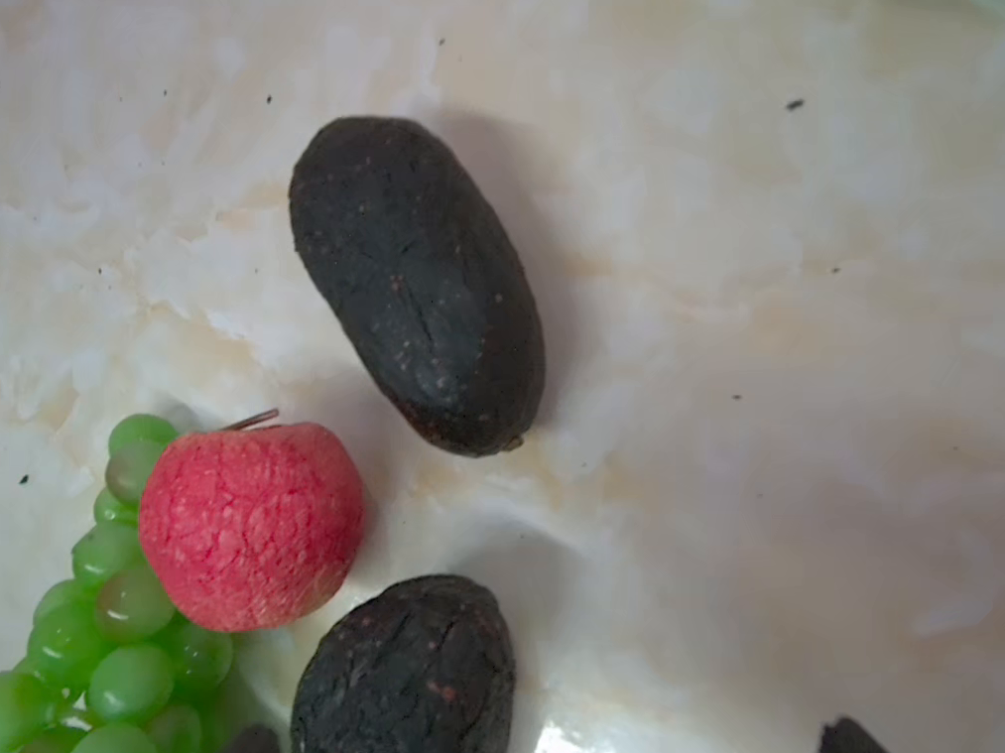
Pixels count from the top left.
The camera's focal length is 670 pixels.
Prompt: If someone at the camera is told to take the leftmost of the two, which do they pick, the black bumpy avocado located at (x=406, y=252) or the red fruit located at (x=254, y=500)?
Response: the red fruit

Prompt: Nudge the black bumpy avocado a little rightward in the picture: are the red fruit located at (x=254, y=500) and the black bumpy avocado then closer together or further apart?
Response: further apart

